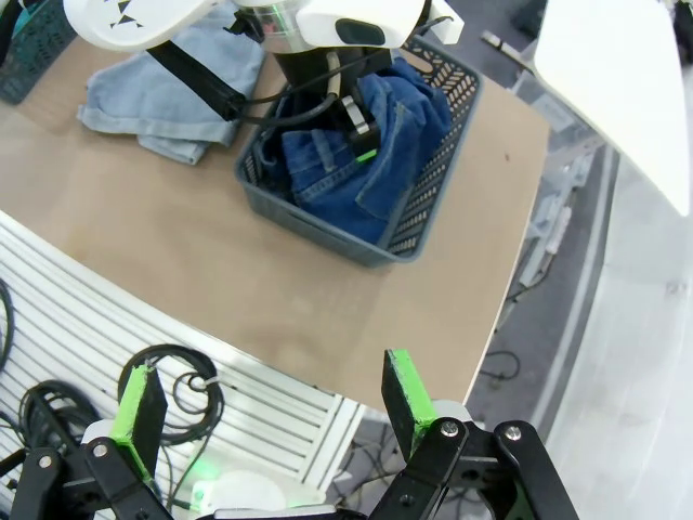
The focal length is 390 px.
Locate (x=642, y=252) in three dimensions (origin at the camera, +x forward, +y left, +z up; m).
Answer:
(1.391, -1.303, 0.070)

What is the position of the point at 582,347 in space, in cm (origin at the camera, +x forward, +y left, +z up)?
(153.2, -105.7, -35.3)

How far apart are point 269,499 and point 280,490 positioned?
0.03m

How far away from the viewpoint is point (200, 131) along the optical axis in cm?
49.0

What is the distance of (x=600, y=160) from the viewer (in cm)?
181.7

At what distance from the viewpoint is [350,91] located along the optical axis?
1.005ft

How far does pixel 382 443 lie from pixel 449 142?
4.108ft

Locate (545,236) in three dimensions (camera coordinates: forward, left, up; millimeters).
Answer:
(1557, -857, 139)

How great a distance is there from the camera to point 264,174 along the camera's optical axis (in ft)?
1.58

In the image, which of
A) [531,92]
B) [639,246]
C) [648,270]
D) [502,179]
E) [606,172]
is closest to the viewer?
[502,179]

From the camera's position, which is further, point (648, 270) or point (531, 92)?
point (531, 92)

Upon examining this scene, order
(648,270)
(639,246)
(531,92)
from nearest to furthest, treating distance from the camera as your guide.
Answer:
(648,270)
(639,246)
(531,92)

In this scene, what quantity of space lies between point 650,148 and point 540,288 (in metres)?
0.96

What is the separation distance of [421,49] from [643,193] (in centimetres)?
169.3

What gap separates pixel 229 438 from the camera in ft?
1.96

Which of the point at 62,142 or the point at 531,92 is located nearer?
the point at 62,142

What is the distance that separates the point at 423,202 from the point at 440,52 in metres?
0.22

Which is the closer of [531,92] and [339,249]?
[339,249]

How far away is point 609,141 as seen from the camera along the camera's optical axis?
713 mm

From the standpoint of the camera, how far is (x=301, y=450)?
620 mm

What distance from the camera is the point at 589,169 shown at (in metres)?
1.66

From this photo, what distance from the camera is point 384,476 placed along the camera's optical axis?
1.39 metres

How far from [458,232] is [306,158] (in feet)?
0.87
